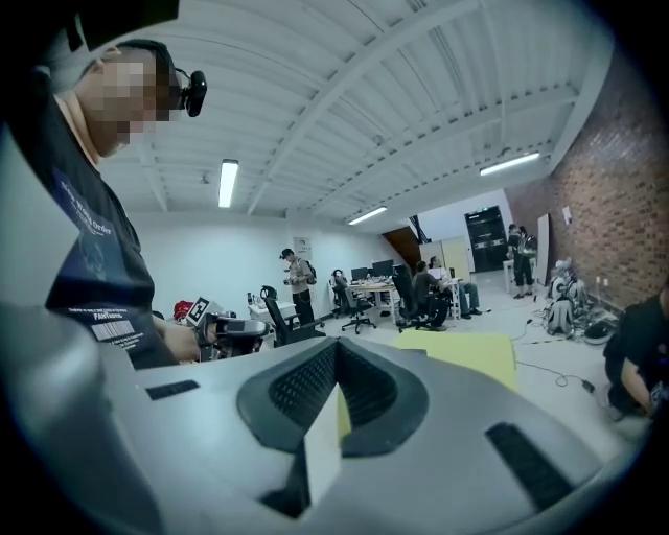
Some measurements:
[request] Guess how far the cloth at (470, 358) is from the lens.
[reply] The z-distance from the camera to the cloth at (470, 358) is 460 millimeters.
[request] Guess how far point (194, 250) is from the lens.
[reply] The z-distance from the camera to point (194, 250) is 2466 millimeters.
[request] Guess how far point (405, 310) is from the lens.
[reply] The z-distance from the camera to point (405, 310) is 2197 millimeters.
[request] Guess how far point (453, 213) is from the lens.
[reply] The z-distance from the camera to point (453, 213) is 6317 millimeters.
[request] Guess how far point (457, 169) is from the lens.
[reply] The z-distance from the camera to point (457, 169) is 2538 millimeters.
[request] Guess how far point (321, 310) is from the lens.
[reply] The z-distance from the camera to point (321, 310) is 3905 millimeters.
